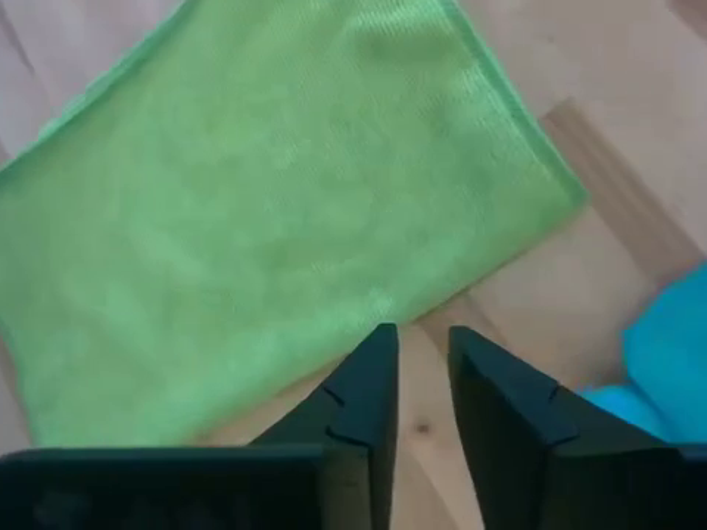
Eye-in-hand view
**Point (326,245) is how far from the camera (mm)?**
214

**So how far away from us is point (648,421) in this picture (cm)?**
14.7

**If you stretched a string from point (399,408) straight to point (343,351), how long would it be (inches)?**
1.3

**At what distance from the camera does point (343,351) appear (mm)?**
208

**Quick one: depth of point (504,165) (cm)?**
18.3

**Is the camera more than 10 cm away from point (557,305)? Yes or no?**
yes

